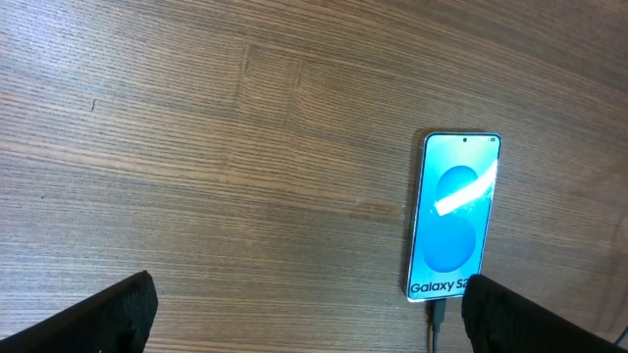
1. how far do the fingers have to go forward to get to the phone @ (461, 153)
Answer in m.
About 0.163 metres along the axis.
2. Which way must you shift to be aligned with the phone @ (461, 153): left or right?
Confirmed: right.
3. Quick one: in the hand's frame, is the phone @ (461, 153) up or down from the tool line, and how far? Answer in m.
Go 0.021 metres down.
